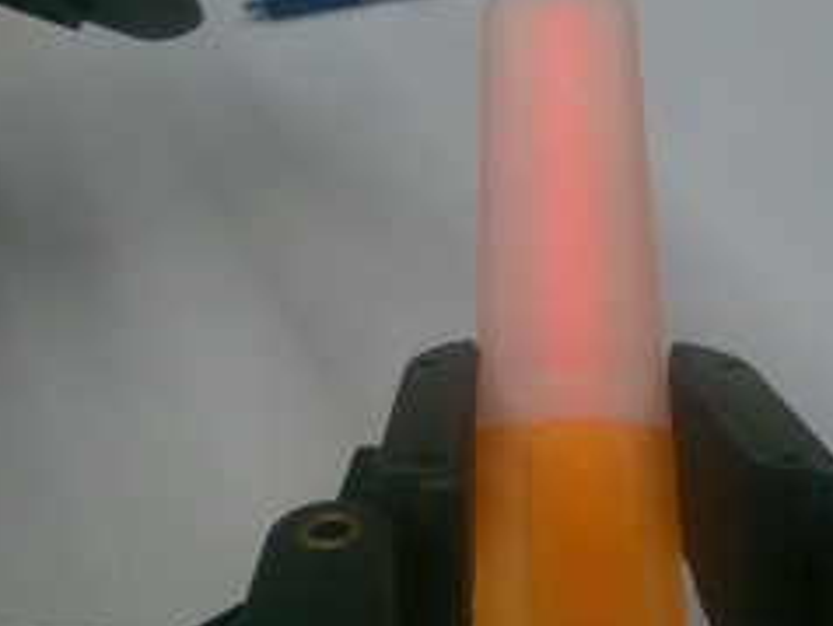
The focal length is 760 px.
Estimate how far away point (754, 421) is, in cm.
7.4
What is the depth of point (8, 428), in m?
0.25
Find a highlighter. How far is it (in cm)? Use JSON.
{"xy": [579, 589], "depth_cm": 7.6}
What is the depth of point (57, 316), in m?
0.27
